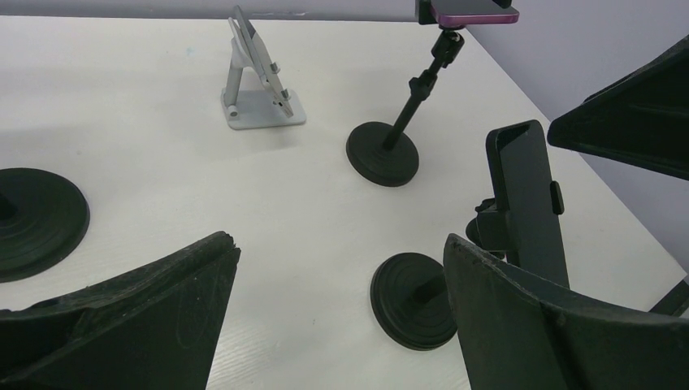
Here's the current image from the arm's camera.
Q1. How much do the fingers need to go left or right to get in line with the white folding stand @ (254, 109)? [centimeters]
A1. 12.9 to the left

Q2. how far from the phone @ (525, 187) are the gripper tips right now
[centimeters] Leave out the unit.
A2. 14.5

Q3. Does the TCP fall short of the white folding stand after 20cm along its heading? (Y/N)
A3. Y

